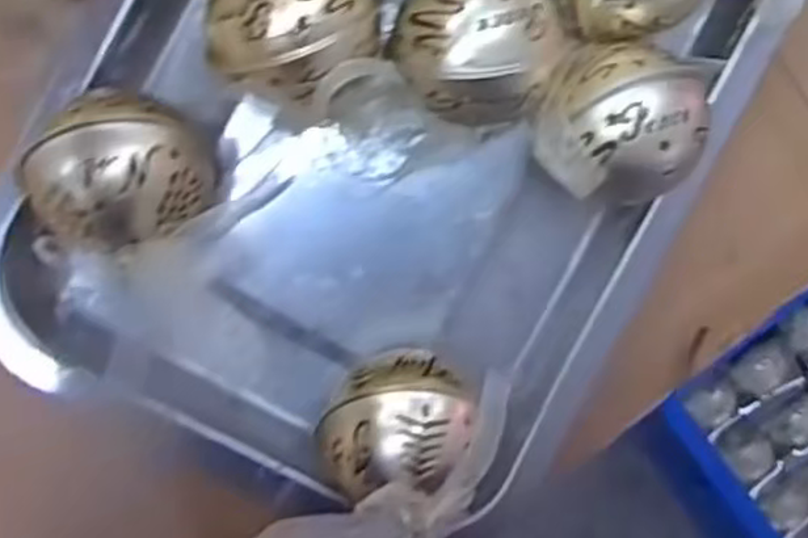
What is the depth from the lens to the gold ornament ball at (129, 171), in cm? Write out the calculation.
Edge pixels: (16, 174), (219, 174)
Real size across the line of sight ≈ 6.6 cm
Apparent size = 219 − 16 = 203 px
Focal length ≈ 910 px
Distance from the camera = focal length × real size ÷ apparent size = 910 × 6.6 ÷ 203 = 29.6 cm
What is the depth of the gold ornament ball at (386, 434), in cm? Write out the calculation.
Edge pixels: (316, 425), (473, 424)
Real size across the line of sight ≈ 5.4 cm
Apparent size = √((473 − 316)² + (425 − 424)²) = 157 px
Distance from the camera = focal length × real size ÷ apparent size = 910 × 5.4 ÷ 157 = 31.3 cm
